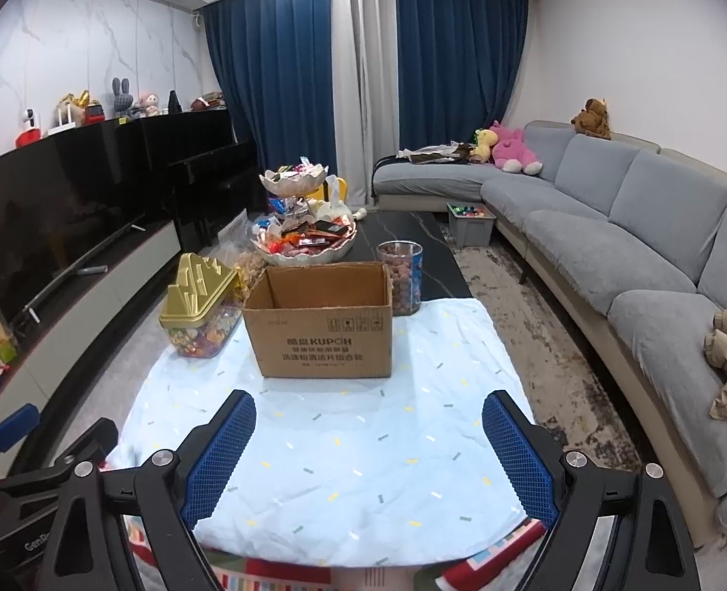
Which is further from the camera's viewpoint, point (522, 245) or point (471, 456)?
point (522, 245)

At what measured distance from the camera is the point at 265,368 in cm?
52.5

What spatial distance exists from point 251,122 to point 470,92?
201.4 cm

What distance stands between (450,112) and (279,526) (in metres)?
3.029

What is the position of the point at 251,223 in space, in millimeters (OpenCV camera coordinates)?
(-345, -222, 917)

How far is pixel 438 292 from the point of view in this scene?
2.483ft

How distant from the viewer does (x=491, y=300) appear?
55.52 inches

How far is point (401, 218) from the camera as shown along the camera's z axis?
1234 mm

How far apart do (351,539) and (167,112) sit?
253.3 centimetres

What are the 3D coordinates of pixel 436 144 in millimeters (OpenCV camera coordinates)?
(663, -1386, 2596)

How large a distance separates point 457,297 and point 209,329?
0.563 metres

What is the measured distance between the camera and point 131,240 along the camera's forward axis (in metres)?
1.456

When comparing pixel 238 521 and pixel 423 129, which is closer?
pixel 238 521

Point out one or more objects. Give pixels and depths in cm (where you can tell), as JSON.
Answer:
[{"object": "pale blue cloth", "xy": [355, 442], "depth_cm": 42.3}, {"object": "gold lid", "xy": [201, 309], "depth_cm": 55.8}, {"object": "grey sofa", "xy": [646, 237]}, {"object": "open cardboard box", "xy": [321, 327], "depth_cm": 46.9}]

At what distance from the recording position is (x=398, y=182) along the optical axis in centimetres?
202.2

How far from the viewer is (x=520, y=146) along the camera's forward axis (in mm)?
2092

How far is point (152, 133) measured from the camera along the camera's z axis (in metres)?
1.480

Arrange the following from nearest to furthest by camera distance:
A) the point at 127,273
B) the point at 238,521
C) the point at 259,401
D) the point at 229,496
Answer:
the point at 238,521
the point at 229,496
the point at 259,401
the point at 127,273
